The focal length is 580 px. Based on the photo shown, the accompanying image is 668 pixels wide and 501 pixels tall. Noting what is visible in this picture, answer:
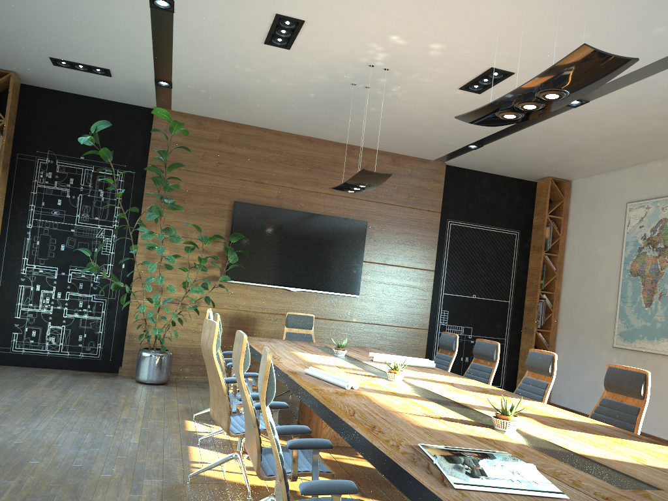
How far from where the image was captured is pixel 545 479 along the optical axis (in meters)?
2.07

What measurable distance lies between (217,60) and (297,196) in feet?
9.09

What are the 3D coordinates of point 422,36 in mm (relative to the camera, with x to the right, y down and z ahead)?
(769, -2090, 5025)

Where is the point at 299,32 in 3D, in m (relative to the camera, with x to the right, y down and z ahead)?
(-0.31, -2.20, 5.19)

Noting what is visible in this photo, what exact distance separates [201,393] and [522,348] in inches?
207

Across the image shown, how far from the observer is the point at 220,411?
4.00m

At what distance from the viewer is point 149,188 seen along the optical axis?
7.97 meters

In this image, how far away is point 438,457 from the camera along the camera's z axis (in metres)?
2.14

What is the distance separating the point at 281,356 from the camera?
17.0ft

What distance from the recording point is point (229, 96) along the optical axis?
7.18 m

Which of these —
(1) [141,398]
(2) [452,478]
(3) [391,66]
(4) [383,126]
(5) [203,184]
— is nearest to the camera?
(2) [452,478]

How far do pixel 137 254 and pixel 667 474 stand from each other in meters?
6.95

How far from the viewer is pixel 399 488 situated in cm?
207

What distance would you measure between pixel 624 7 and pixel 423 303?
5484mm

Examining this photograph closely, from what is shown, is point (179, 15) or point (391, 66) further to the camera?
point (391, 66)

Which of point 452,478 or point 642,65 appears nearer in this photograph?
point 452,478

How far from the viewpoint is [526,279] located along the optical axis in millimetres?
9734

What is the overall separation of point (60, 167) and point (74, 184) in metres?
0.28

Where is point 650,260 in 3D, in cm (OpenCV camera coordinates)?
(421, -22, 769)

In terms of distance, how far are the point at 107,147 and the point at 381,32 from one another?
4.56 metres

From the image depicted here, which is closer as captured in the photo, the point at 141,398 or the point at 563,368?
the point at 141,398

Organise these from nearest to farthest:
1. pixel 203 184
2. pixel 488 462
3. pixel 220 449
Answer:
1. pixel 488 462
2. pixel 220 449
3. pixel 203 184

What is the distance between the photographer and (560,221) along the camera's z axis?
30.9ft
